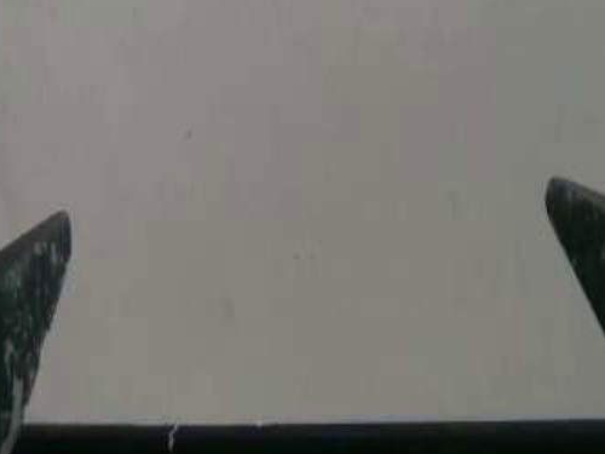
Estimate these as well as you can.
### Which has the larger depth value, the point at column 462, row 177 or the point at column 393, row 374?
point at column 393, row 374

### What distance is the point at column 258, row 300 from the camera at? Use inches. Leave out the unit.
21.4

### What's the range from the camera to the point at column 355, row 322? Use inches. Leave out the unit.
22.2

### Tell me the distance between the point at column 477, row 224 and the point at column 393, row 374. Use inches. Leave out the unit.
5.6

### Say the depth of the point at column 477, row 224. Use inches. Leave out the unit.
20.8

### For this image, determine the depth of the point at column 283, row 92. Use inches. Leave out the unit.
18.2

